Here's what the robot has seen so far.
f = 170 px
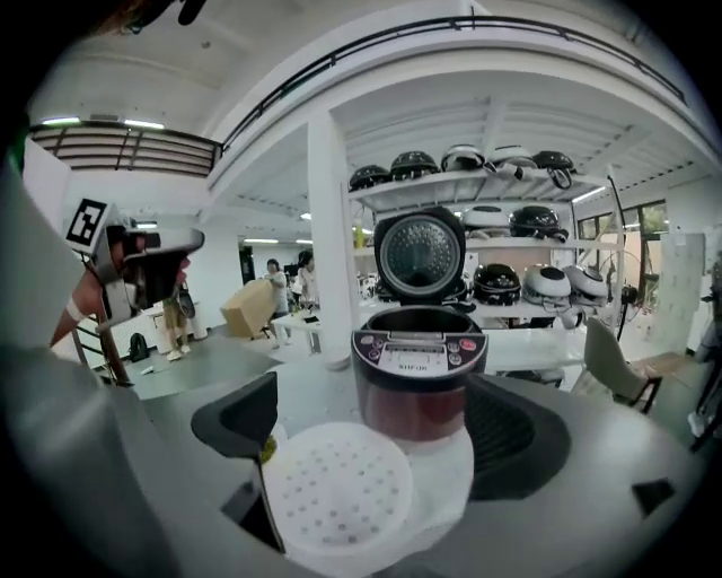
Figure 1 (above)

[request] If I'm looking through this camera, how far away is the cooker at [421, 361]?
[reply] The cooker at [421, 361] sits about 206 mm away.
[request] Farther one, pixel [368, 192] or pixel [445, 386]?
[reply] pixel [368, 192]
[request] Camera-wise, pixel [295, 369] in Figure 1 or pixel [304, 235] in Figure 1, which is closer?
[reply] It looks like pixel [295, 369] in Figure 1 is nearer.
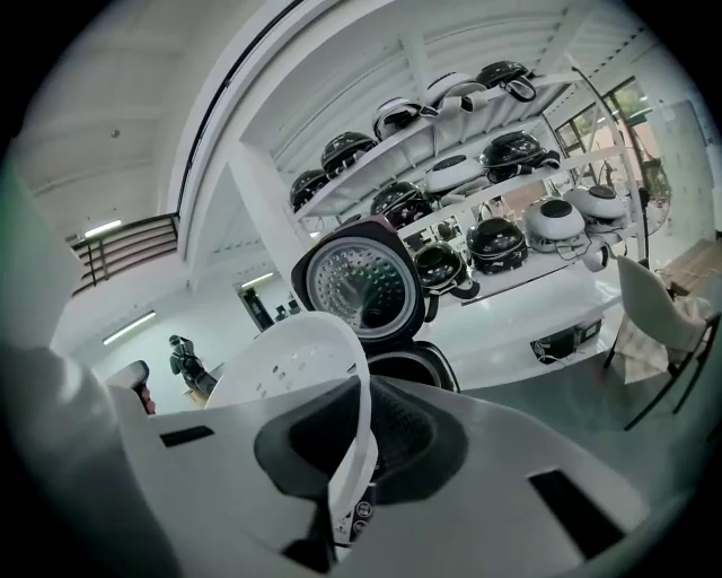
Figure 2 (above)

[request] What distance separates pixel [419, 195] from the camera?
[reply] 822 mm or so.
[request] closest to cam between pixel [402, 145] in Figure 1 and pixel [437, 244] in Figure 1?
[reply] pixel [437, 244] in Figure 1
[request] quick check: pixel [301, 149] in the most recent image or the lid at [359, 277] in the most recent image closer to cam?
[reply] The lid at [359, 277] in the most recent image is the nearer one.
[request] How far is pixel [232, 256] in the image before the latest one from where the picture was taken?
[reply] Pixel [232, 256] in the image before the latest one sits about 3585 mm away.
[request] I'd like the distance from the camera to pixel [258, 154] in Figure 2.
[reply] About 965 mm from the camera.
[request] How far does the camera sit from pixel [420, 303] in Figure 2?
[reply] Maybe 324 mm.
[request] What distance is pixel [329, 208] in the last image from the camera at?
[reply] Close to 1194 mm.
